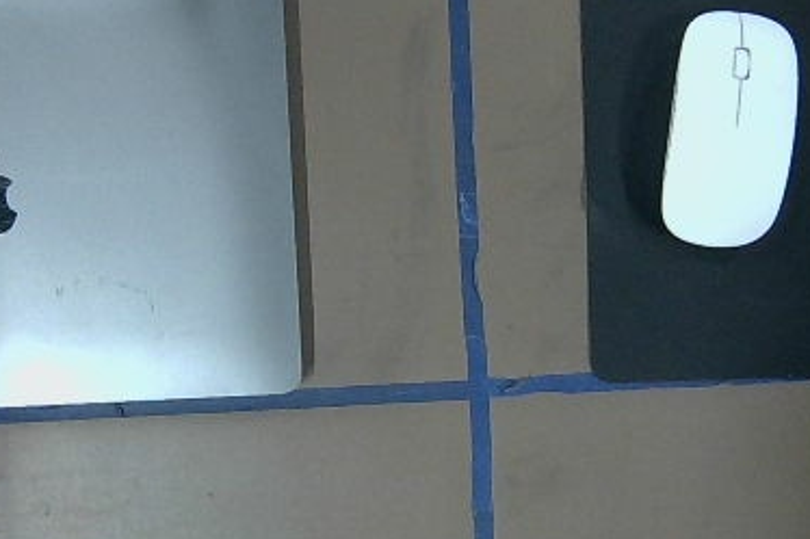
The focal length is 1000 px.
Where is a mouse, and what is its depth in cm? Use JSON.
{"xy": [733, 126], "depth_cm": 46.9}
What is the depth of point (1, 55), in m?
0.490
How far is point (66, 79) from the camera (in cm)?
49.1
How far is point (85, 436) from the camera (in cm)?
50.3
